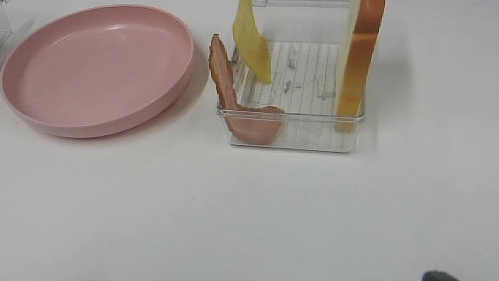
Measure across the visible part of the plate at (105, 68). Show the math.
True size ≈ 19.9 cm
Edges: (4, 95), (192, 48)
Size in pixels = √((192 − 4)² + (95 − 48)²) = 194 px
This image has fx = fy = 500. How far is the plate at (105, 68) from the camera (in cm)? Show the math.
Distance = focal length × true size / size in pixels = 500 × 19.9 / 194 = 51.3 cm
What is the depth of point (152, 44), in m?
0.589
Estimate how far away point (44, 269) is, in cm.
41.3
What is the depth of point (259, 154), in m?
0.479
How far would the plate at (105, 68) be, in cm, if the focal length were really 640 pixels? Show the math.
Distance = focal length × true size / size in pixels = 640 × 19.9 / 194 = 65.6 cm
